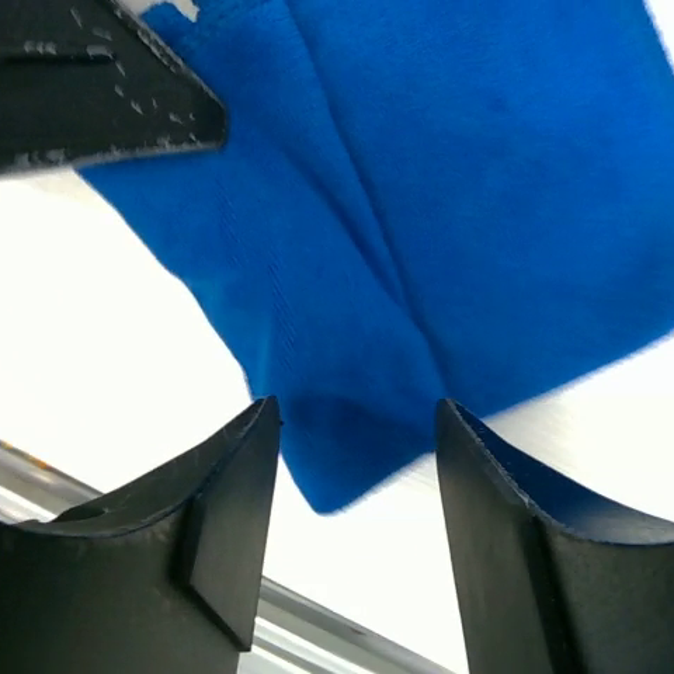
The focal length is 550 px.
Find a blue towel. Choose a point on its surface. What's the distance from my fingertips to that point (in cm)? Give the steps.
Where the fingertips would meet: pixel (355, 412), depth ≈ 14.9 cm
Blue towel: pixel (457, 202), depth ≈ 15.8 cm
Ahead = object depth − fingertip depth = 15.8 − 14.9 = 0.9 cm
Right of the fingertips ≈ 2.9 cm
Down from the fingertips ≈ -5.9 cm
Distance = √(ahead² + right² + down²) = √(0.9² + 2.9² + (-5.9)²) = 6.6 cm
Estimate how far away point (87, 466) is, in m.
0.242
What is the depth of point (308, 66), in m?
0.153
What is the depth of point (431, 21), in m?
0.144
